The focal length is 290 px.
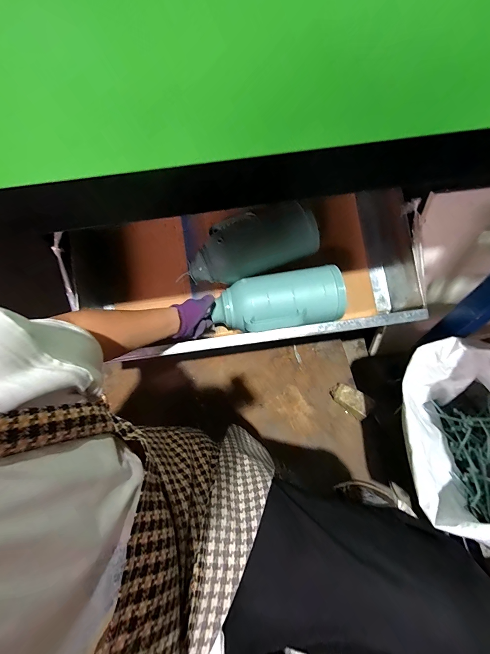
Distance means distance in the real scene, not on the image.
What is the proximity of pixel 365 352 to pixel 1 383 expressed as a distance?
116.5cm

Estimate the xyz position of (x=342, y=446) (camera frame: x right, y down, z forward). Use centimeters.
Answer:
(28.8, 35.0, 85.7)

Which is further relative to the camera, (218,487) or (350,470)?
(350,470)

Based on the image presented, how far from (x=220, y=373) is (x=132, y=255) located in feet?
1.475

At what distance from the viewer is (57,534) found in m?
0.171

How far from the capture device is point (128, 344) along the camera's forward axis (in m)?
0.515

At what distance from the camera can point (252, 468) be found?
0.449 m

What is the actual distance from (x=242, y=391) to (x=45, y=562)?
2.569ft

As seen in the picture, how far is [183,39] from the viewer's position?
0.315m

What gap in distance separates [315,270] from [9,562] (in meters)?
0.768

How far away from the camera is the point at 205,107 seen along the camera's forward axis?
1.294ft

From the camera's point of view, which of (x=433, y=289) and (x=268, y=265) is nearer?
(x=268, y=265)

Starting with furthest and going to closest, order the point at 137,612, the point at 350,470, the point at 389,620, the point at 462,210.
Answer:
the point at 350,470 → the point at 462,210 → the point at 389,620 → the point at 137,612

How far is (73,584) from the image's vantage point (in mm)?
187

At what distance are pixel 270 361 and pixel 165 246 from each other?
49.3 cm

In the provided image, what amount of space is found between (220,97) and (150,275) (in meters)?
0.584

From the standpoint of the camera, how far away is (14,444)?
16.9 centimetres

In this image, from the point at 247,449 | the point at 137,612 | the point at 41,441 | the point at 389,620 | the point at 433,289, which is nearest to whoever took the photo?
the point at 41,441

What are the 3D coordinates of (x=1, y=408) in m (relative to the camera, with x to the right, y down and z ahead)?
(-0.138, 0.046, 0.165)

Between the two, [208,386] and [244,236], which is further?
[208,386]

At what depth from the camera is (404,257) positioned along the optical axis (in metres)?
0.886

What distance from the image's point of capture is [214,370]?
38.19 inches

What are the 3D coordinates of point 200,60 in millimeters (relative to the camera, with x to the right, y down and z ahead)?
(-53, -315, 345)
